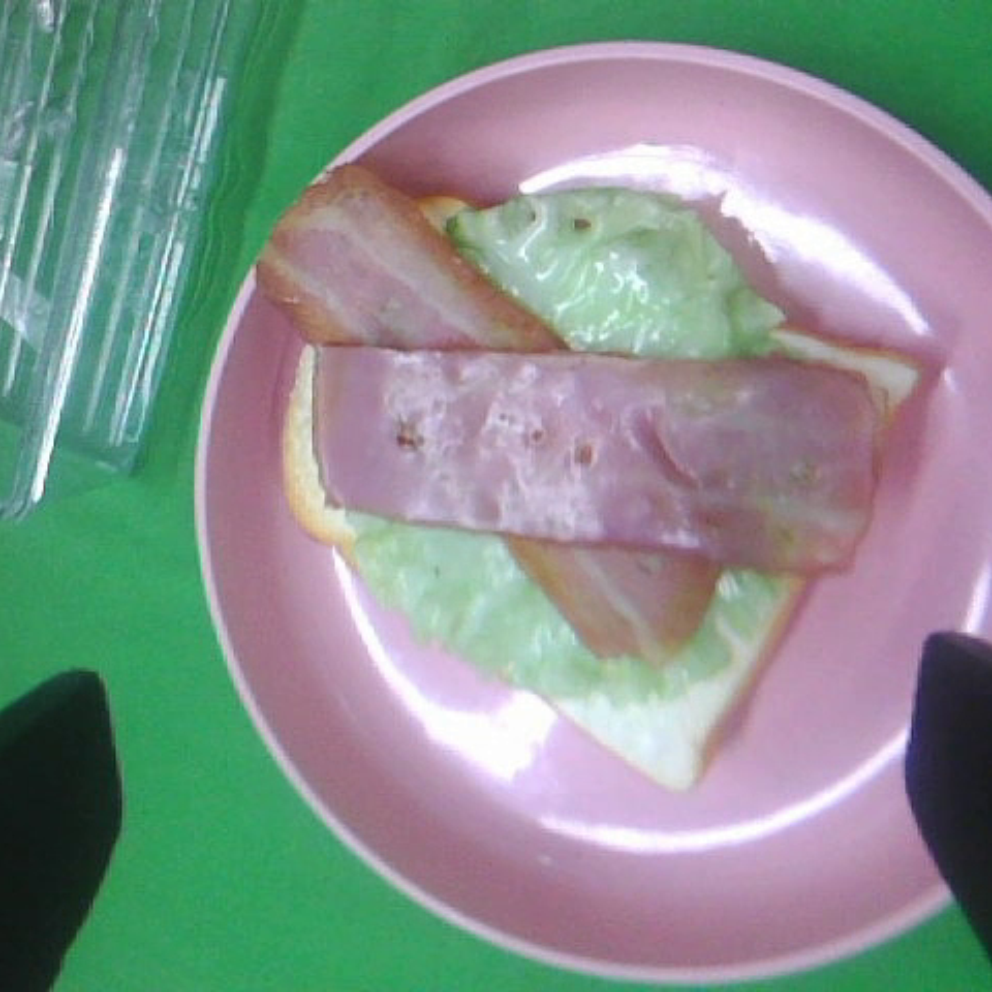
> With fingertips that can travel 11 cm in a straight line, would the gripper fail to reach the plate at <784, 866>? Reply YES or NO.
YES
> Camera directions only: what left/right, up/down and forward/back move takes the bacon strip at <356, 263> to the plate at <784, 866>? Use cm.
Right: 9.8 cm, down: 13.8 cm and back: 0.3 cm
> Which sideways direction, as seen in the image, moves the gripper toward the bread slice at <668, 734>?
Right
